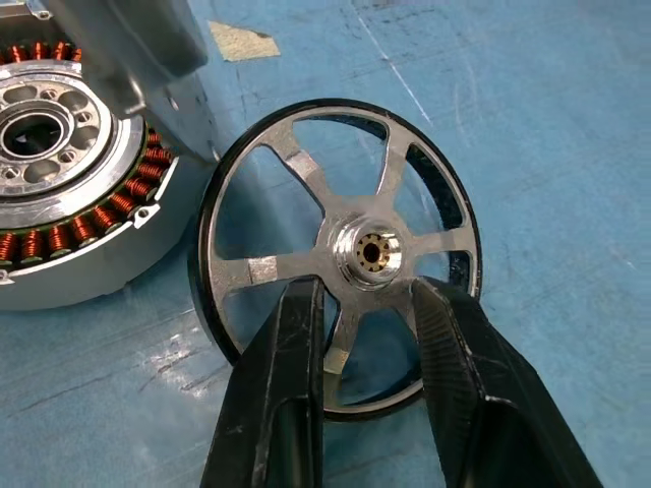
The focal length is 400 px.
How far back from the lens is the spoked rotor at pixel [336, 253] (centimeters)?
=> 10
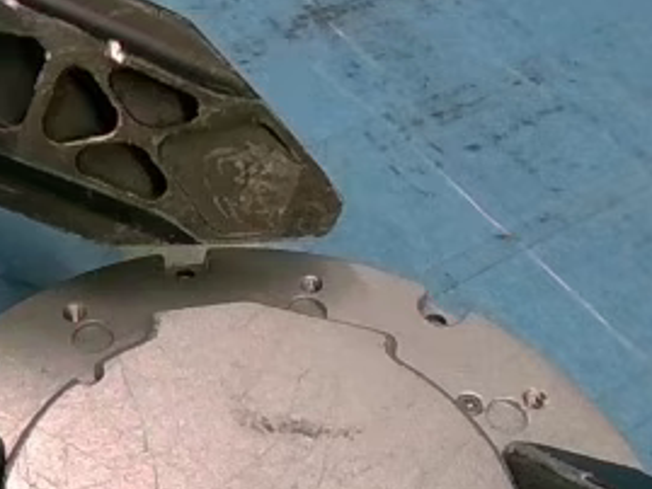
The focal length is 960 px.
How far back from the lens is the spot at [56, 1] (centimeters)?
=> 10
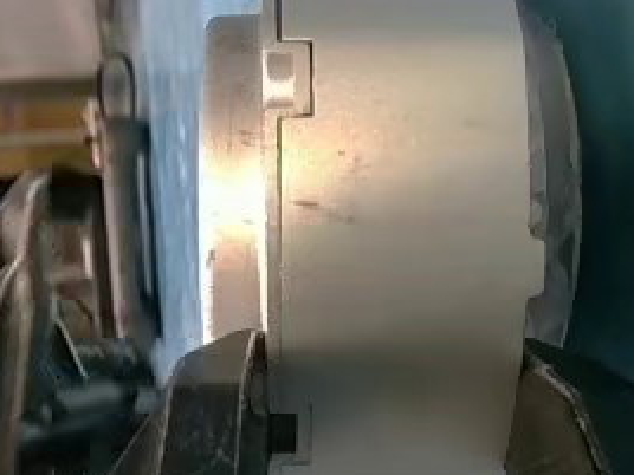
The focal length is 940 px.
How far back from the lens is the spot at [528, 473] (centimeters)?
=> 9
